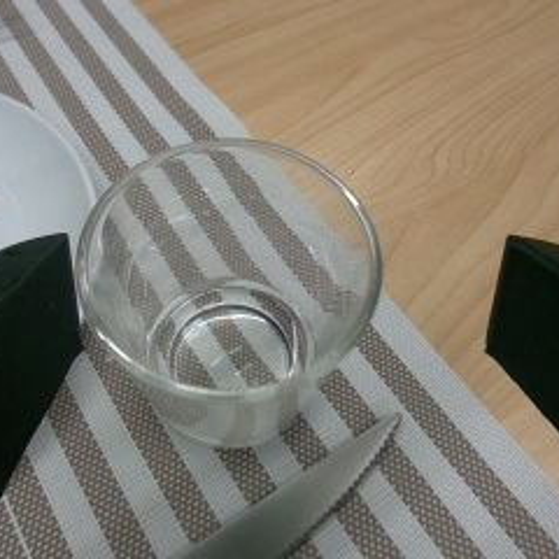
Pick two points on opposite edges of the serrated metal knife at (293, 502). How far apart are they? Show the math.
True size ≈ 1.6 cm
Endpoints: (282, 485), (310, 528)
Size in pixels = √((310 − 282)² + (528 − 485)²) = 51 px
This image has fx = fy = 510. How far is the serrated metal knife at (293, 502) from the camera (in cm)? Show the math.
Distance = focal length × true size / size in pixels = 510 × 1.6 / 51 = 16.0 cm
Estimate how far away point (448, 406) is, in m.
0.193
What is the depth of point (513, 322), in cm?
9.3
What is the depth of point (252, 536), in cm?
16.6
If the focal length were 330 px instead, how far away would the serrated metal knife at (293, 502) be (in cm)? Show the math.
Distance = focal length × true size / size in pixels = 330 × 1.6 / 51 = 10.4 cm
